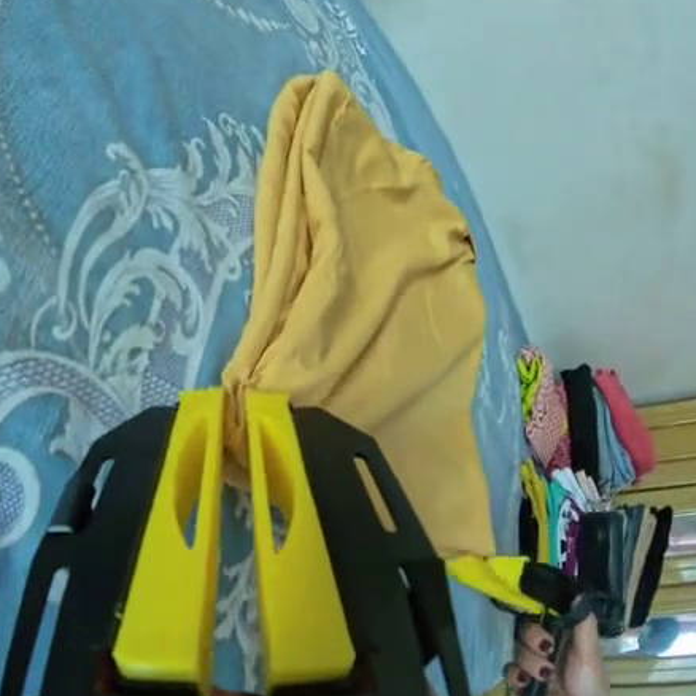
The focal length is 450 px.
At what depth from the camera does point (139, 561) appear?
0.214 ft

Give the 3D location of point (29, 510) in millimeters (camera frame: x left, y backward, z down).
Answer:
(100, -111, 51)

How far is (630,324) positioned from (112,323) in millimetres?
1708

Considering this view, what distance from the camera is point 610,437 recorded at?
1.362 meters

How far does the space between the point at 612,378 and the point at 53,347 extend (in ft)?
5.511

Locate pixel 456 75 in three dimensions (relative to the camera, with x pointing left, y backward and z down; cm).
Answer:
(-24.7, -83.9, -55.5)

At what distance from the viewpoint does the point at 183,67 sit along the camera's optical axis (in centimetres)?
23.9

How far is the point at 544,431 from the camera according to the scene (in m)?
1.208

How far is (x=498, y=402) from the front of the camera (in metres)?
0.879

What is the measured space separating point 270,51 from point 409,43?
586 mm

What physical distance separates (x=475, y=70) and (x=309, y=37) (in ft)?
1.768

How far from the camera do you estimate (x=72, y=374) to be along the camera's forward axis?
138 millimetres

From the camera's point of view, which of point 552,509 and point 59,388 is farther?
point 552,509

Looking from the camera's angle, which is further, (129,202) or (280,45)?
(280,45)

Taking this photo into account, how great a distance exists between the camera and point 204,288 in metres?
0.213

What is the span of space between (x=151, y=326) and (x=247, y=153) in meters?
0.158

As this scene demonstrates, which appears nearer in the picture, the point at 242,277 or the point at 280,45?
the point at 242,277

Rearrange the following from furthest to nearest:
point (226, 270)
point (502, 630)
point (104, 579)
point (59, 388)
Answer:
point (502, 630) > point (226, 270) > point (59, 388) > point (104, 579)

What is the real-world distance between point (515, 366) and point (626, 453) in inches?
23.20

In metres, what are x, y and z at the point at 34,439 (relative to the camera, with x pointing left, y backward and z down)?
(0.101, -0.119, 0.028)

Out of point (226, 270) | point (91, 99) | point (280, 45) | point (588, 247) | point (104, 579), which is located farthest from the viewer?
point (588, 247)

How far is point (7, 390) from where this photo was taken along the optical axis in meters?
0.114

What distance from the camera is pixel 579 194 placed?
1061mm
